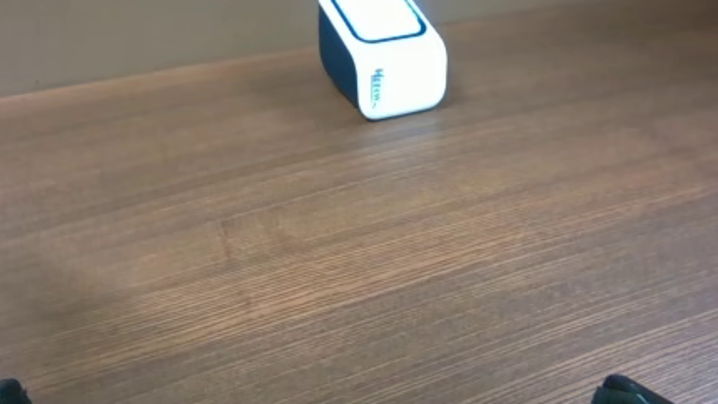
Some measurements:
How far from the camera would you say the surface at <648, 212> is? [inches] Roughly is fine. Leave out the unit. 16
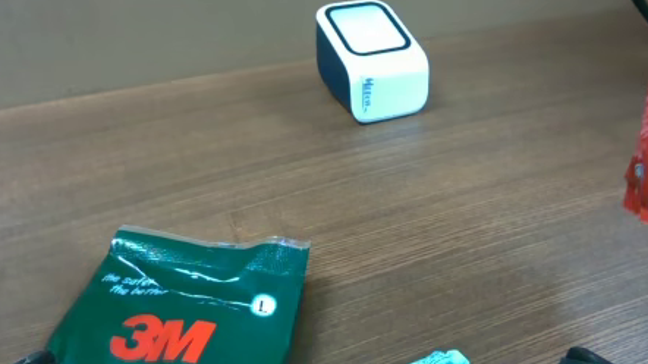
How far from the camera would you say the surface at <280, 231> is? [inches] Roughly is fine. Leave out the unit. 14
